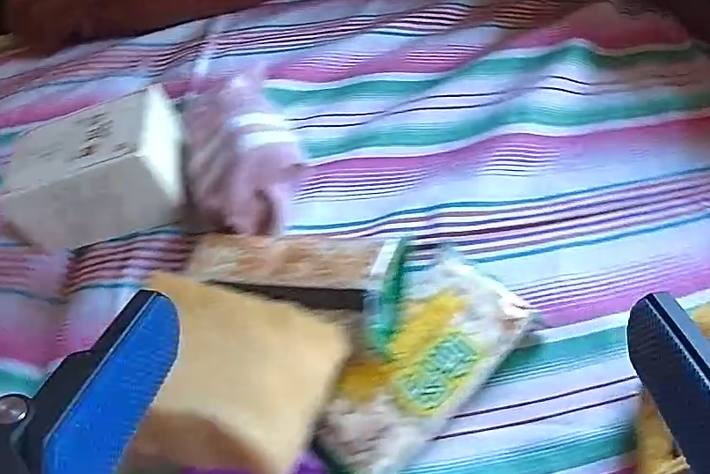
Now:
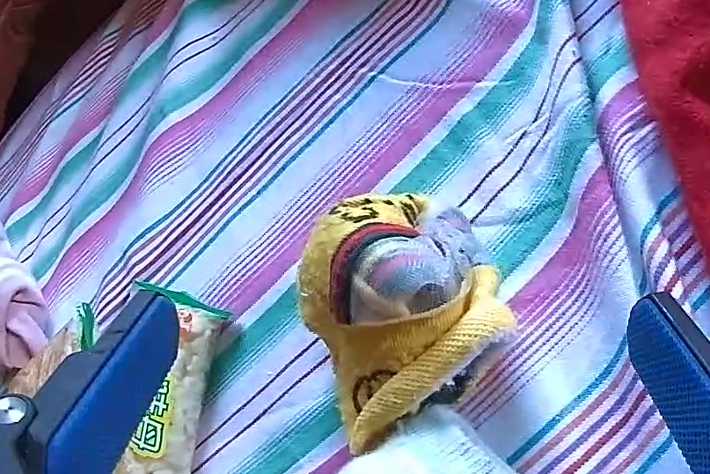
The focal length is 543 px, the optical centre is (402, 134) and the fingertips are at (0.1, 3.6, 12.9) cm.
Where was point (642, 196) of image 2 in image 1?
out of view
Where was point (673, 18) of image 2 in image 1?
out of view
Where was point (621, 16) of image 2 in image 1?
out of view
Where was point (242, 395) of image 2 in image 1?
[522, 395]
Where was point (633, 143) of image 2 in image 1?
out of view
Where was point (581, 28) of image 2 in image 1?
out of view
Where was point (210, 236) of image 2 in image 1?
[536, 248]
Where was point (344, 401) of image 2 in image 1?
[644, 440]
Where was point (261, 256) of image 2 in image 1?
[581, 292]
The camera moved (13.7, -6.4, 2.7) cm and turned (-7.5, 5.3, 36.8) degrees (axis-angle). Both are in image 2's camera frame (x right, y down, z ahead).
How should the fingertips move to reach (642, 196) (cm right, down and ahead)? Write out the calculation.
In image 1: out of view, so can't triangulate
Depth ≈ 15.3 cm
Right of the camera ≈ 7.3 cm
Down from the camera ≈ 1.9 cm
From the fingertips = (right, down, depth) − fingertips = (7.3, 1.9, 15.3) − (0.1, 3.6, 12.9) = (7.2, -1.7, 2.4) cm
Between the fingers? no
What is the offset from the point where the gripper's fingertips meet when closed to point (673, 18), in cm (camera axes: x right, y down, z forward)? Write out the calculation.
In image 1: out of view, so can't triangulate
Depth ≈ 15.2 cm
Right of the camera ≈ 8.5 cm
Down from the camera ≈ -3.7 cm
From the fingertips = (right, down, depth) − fingertips = (8.5, -3.7, 15.2) − (0.1, 3.6, 12.9) = (8.4, -7.3, 2.3) cm
Between the fingers? no
